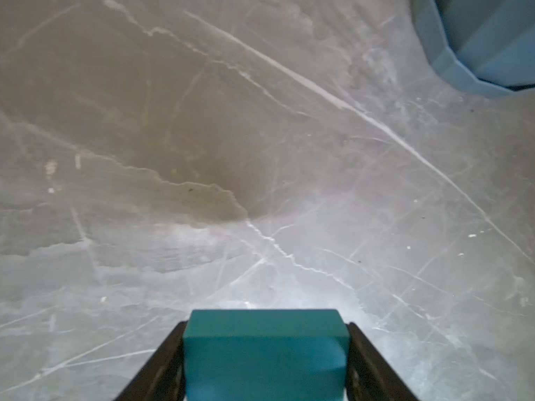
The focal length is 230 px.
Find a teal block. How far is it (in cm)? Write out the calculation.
Pixel: (261, 357)
Endpoints: (185, 358), (346, 357)
Span in the image = sqrt((346 - 185)**2 + (358 - 357)**2) = 161 px
Actual span ~ 5.6 cm
Depth = focal length * actual span / span in the image = 230 * 5.6 / 161 = 8.0 cm
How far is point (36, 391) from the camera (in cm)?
15.4
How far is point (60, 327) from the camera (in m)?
0.15
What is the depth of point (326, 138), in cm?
17.1
